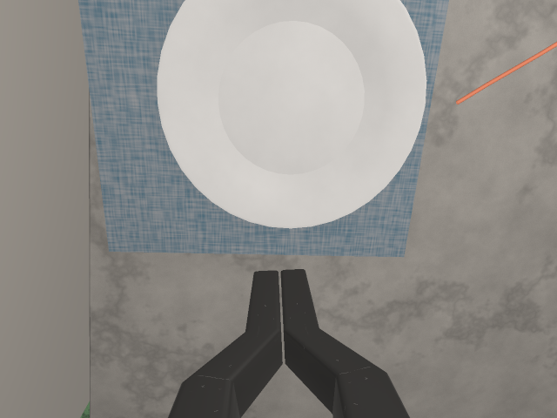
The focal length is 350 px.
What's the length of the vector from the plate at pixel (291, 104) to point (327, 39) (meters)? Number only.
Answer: 0.068
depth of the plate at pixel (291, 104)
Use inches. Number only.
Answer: 13.7
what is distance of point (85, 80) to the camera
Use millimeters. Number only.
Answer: 955
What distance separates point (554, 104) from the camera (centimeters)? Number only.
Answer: 36.5
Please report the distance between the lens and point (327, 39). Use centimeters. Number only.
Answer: 33.0
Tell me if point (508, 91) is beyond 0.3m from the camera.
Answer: yes
